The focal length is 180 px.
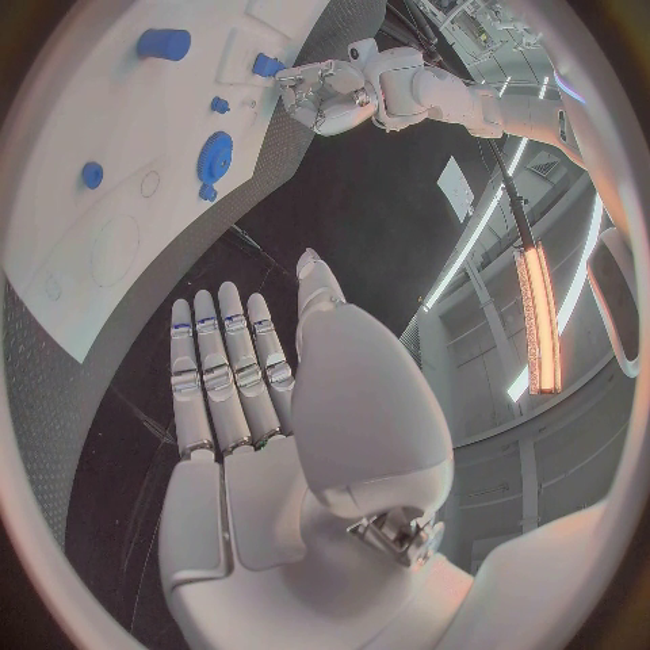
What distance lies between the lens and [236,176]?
278mm

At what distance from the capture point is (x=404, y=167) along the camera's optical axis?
0.834 m

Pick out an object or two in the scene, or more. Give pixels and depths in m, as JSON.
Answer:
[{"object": "blue toothed disc", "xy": [215, 155], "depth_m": 0.168}]

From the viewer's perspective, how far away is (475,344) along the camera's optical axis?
2.172m

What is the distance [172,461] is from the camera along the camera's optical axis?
48.6 centimetres

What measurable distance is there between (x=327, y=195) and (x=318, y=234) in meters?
0.187

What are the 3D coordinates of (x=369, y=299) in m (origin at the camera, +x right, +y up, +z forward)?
(0.326, 0.129, 1.158)

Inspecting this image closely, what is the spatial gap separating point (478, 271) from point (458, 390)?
1639 mm

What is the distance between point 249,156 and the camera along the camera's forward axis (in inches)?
10.79

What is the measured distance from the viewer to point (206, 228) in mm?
284

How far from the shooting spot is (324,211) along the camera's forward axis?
0.953m

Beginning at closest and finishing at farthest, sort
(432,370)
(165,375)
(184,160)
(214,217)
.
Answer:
(184,160), (214,217), (165,375), (432,370)

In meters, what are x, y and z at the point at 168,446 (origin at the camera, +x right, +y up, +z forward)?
(-0.567, -0.368, 0.491)

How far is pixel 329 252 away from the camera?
1.046 m

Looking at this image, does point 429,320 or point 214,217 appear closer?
point 214,217

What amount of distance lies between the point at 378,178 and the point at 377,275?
1.547ft

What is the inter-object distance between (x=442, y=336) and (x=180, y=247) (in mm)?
3222

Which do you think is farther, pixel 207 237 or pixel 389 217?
pixel 389 217
